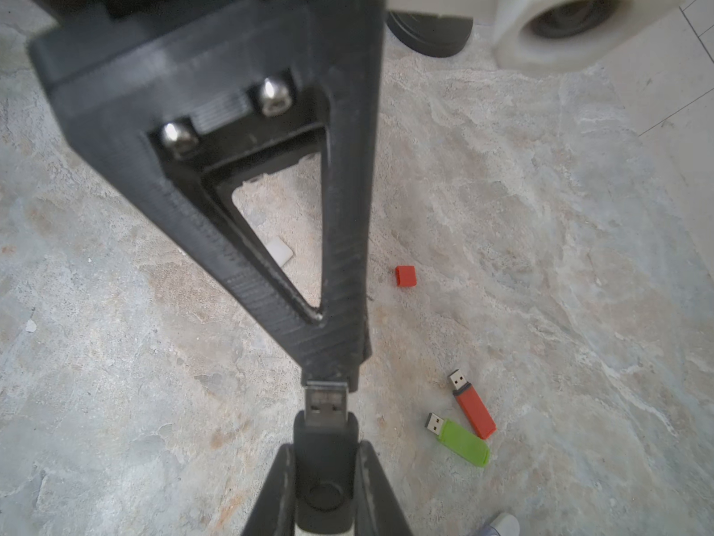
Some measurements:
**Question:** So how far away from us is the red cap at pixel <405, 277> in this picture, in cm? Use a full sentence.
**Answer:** Relative to the camera, the red cap at pixel <405, 277> sits at a depth of 27.9 centimetres.

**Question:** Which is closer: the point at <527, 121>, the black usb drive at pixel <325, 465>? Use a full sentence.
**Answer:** Of the point at <527, 121> and the black usb drive at pixel <325, 465>, the shallower in depth is the black usb drive at pixel <325, 465>.

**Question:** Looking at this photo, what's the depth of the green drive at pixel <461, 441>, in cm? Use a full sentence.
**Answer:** As far as I can tell, the green drive at pixel <461, 441> is 24.6 centimetres from the camera.

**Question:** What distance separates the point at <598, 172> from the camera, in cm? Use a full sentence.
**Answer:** Looking through the camera, the point at <598, 172> is about 40.7 centimetres away.

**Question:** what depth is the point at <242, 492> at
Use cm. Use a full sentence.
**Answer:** Relative to the camera, the point at <242, 492> sits at a depth of 19.4 centimetres.

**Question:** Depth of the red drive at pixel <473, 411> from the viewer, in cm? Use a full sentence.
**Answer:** The distance from the camera to the red drive at pixel <473, 411> is 25.7 centimetres.

